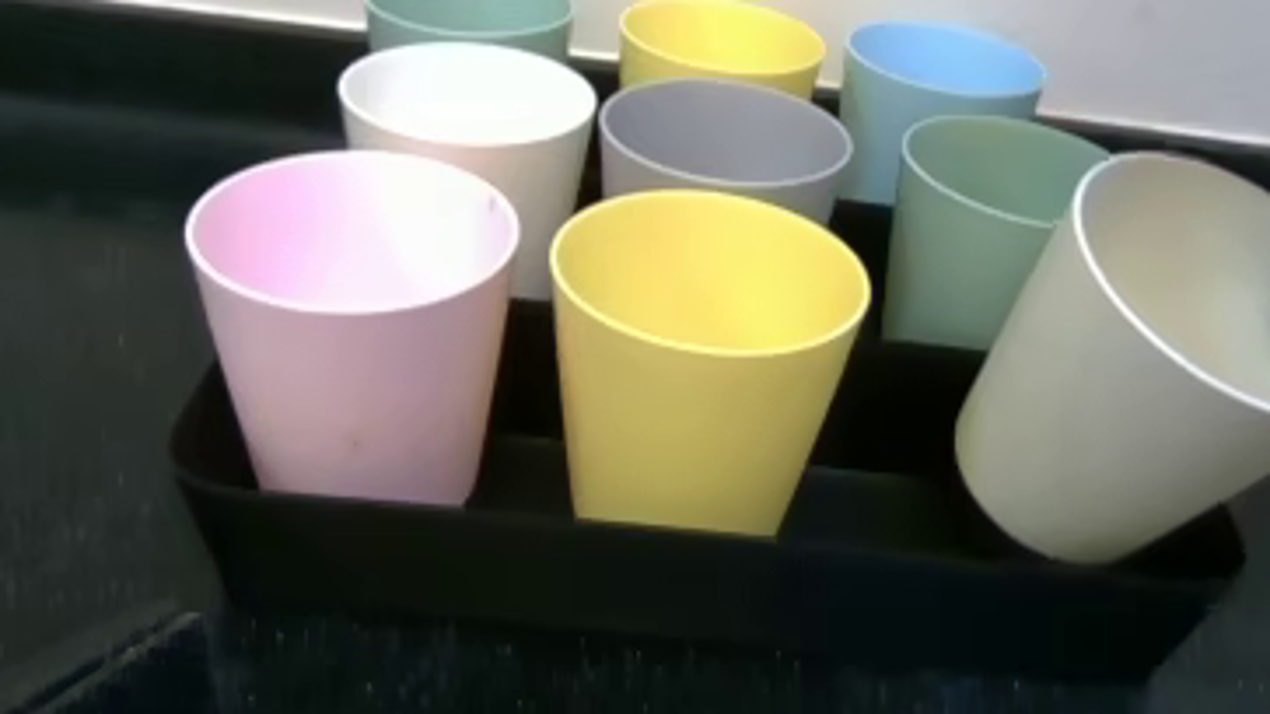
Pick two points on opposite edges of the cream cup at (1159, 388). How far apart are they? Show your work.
Real size ≈ 7.0 cm
Edge pixels: (1049, 236), (1236, 494)
Size in pixels = √((1236 − 1049)² + (494 − 236)²) = 319 px
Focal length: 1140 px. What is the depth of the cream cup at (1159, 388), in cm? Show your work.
Depth = focal length × real size / size in pixels = 1140 × 7.0 / 319 = 25.0 cm
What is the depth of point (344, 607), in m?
0.282
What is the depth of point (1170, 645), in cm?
28.1
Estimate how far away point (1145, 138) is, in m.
0.484
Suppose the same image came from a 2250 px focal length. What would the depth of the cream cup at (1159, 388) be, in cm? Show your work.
Depth = focal length × real size / size in pixels = 2250 × 7.0 / 319 = 49.4 cm
